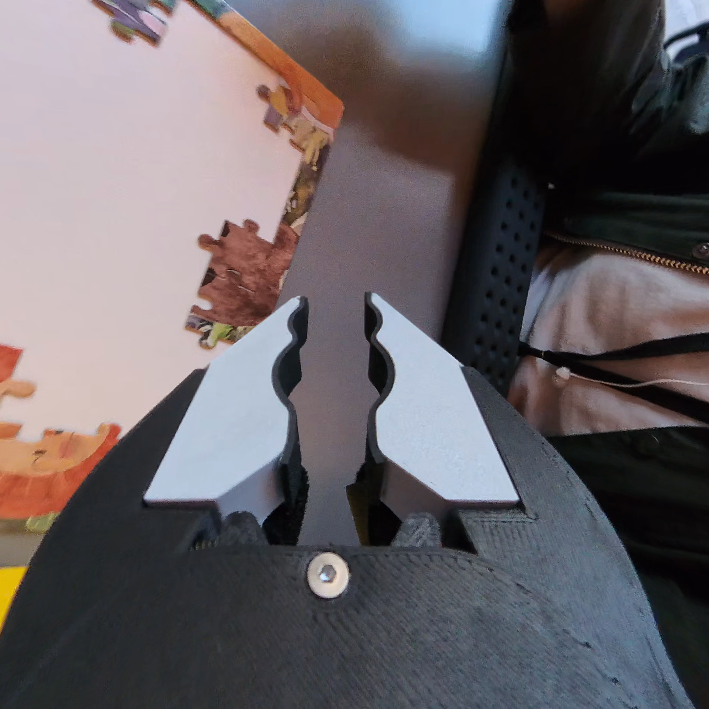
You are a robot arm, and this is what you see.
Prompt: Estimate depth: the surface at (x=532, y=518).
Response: 6 cm.

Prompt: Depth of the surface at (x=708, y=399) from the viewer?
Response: 29 cm.

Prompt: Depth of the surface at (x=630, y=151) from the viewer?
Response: 34 cm.

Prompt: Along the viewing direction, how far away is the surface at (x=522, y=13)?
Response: 26 cm.

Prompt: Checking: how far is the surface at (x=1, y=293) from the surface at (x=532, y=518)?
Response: 22 cm.

